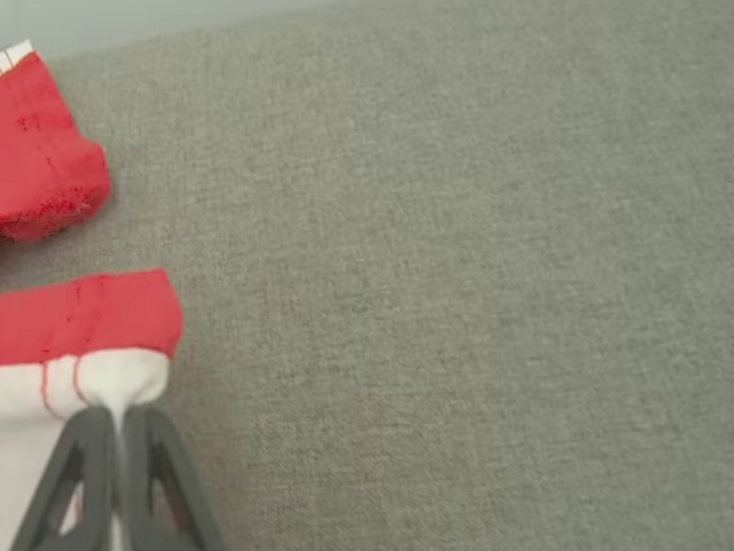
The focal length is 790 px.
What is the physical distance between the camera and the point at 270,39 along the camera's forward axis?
300 millimetres

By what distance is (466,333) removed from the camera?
21.1 cm

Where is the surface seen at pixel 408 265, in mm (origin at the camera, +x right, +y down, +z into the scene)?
(10, -2, 224)

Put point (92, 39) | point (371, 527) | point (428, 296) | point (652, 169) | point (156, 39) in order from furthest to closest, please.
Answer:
point (92, 39) > point (156, 39) > point (652, 169) > point (428, 296) > point (371, 527)

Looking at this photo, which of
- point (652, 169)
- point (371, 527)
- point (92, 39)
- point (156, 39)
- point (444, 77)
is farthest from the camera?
point (92, 39)

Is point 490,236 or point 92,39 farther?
point 92,39

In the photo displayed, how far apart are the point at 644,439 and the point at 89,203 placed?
16.2 cm

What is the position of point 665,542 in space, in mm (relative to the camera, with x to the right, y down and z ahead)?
(61, 56, 182)

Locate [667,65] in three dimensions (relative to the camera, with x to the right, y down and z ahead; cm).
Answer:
(8.7, -6.3, 27.6)

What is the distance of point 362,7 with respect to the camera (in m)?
0.310

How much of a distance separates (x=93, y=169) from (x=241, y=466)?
111 millimetres

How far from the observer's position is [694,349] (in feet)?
0.691

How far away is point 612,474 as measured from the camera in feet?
0.622

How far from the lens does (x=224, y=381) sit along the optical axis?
199 mm

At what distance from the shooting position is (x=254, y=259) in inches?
8.85

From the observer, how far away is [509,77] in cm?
27.4

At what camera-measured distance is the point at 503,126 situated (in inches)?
10.22

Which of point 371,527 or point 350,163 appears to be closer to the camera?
point 371,527

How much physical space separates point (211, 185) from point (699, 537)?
0.509 ft

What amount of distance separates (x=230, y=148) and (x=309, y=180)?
0.101 ft

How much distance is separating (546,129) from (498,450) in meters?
0.108

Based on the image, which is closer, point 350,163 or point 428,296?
point 428,296

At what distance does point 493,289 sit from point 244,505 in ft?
0.283
